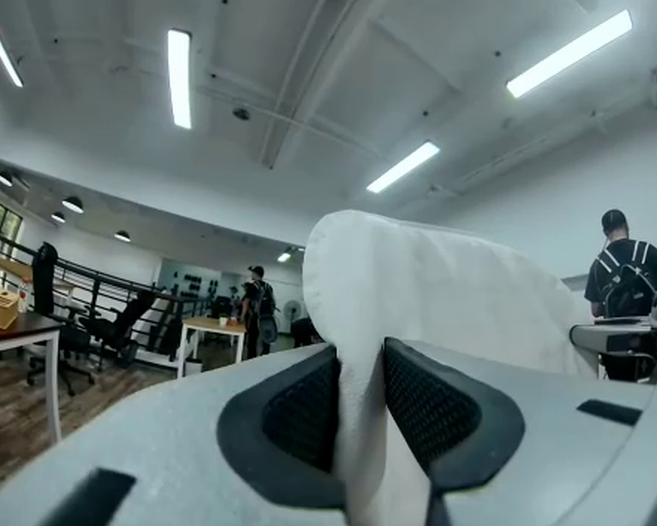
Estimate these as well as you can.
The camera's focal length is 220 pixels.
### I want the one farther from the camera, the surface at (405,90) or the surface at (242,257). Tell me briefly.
That's the surface at (242,257).

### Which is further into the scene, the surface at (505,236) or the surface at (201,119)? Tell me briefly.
The surface at (201,119) is further away.

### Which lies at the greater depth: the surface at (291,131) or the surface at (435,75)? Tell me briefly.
The surface at (291,131) is the more distant one.

